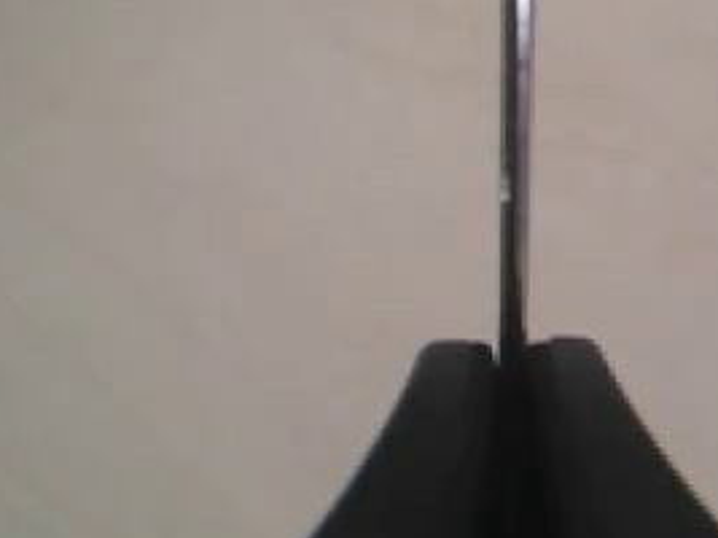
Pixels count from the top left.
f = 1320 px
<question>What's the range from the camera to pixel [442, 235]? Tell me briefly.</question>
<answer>From where the picture was taken, pixel [442, 235] is about 23.0 cm away.</answer>
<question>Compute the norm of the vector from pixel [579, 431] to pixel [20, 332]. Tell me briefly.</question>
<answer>Pixel [579, 431] and pixel [20, 332] are 16.6 cm apart.</answer>
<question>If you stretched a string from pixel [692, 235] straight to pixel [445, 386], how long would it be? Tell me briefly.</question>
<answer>The straight-line distance between pixel [692, 235] and pixel [445, 386] is 12.4 cm.</answer>
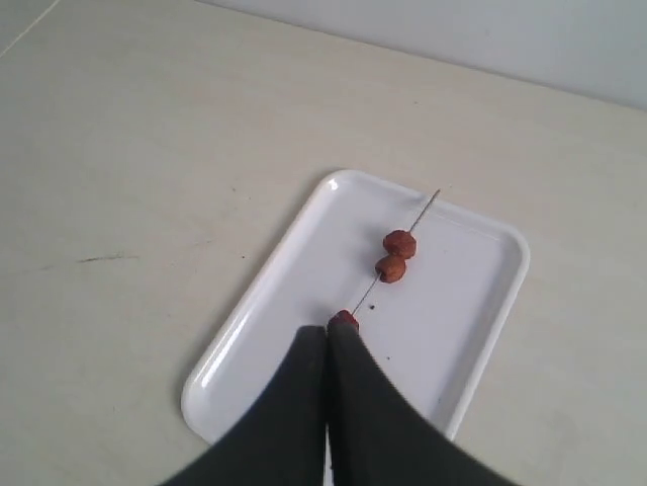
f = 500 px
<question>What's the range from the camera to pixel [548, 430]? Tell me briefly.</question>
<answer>From where the picture was taken, pixel [548, 430] is about 33.9 cm away.</answer>
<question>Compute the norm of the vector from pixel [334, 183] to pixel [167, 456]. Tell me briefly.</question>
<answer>Pixel [334, 183] and pixel [167, 456] are 26.1 cm apart.</answer>
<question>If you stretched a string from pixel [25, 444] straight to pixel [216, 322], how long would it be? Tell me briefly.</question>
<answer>The straight-line distance between pixel [25, 444] and pixel [216, 322] is 17.5 cm.</answer>
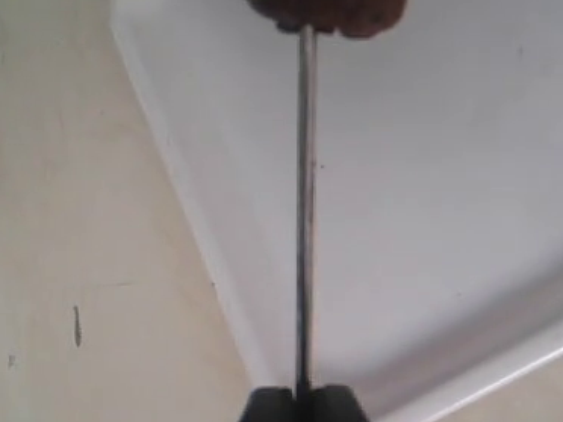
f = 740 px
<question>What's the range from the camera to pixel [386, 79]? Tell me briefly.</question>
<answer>From where the picture was taken, pixel [386, 79] is about 21.6 cm away.</answer>
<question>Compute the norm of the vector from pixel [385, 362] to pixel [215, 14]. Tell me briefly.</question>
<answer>Pixel [385, 362] and pixel [215, 14] are 13.2 cm apart.</answer>
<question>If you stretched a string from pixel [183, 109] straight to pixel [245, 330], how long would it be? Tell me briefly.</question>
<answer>The straight-line distance between pixel [183, 109] and pixel [245, 330] is 8.0 cm.</answer>
